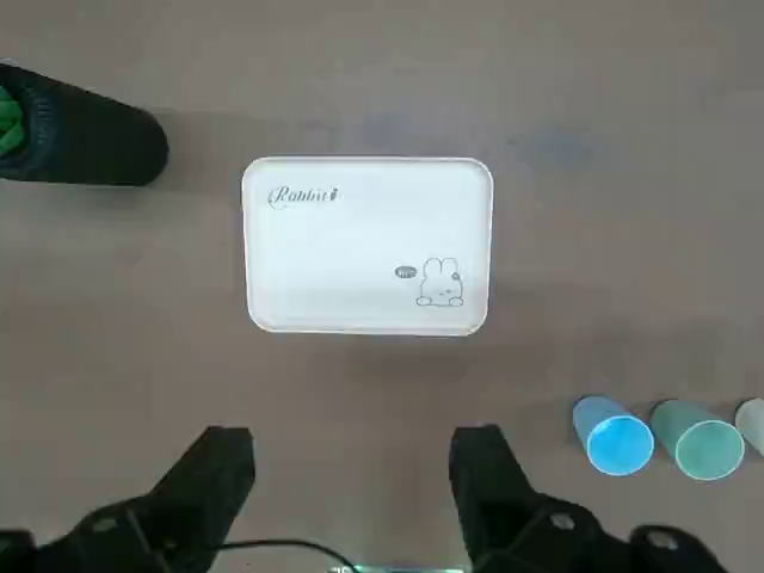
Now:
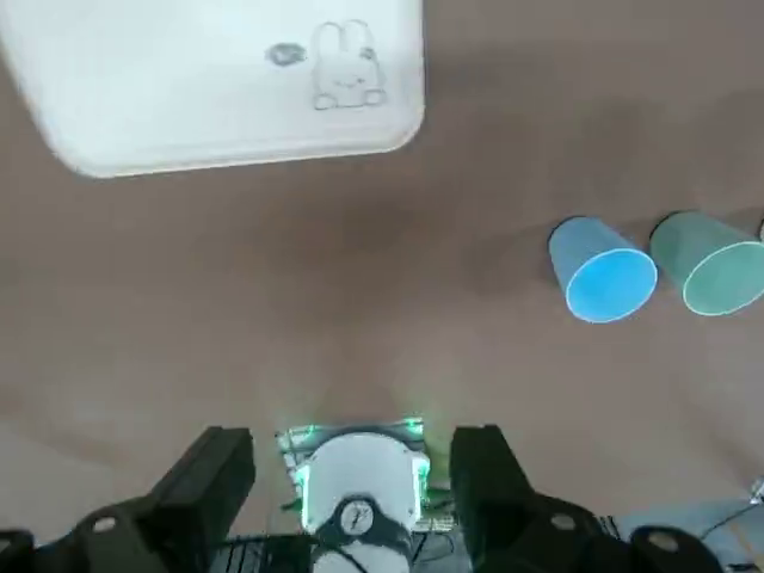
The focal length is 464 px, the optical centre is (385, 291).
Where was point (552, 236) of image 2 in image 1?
[575, 406]
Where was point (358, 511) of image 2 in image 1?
out of view
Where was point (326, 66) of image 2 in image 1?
[428, 281]
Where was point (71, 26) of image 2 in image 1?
[286, 247]
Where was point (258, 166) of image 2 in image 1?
[374, 336]
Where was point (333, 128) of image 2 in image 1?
[427, 317]
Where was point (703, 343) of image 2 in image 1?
[713, 519]
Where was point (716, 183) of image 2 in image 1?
[693, 379]
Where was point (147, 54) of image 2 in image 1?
[324, 264]
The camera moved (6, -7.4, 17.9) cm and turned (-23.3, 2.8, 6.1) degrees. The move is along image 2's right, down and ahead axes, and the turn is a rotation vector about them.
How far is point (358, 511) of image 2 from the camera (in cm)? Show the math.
Same point in image 1: out of view, so can't triangulate
Depth by eye ≈ 52.3 cm
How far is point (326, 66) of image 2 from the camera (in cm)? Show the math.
Same point in image 1: (428, 281)
Lens distortion: small
With the camera's turn undone = (428, 281) rotated by (23.3, -2.8, -6.1) degrees = (396, 76)
Shift in x = 396 - 326 = 70 px
Pixels from centre = 396 - 385 = 11 px
Depth = (focal length * move right - pixels from centre * move ahead) / shift = (464 * 6 - 11 * 17.9) / 70 = (2784 - 196.9) / 70 = 2587.1 / 70 = 37.0 cm
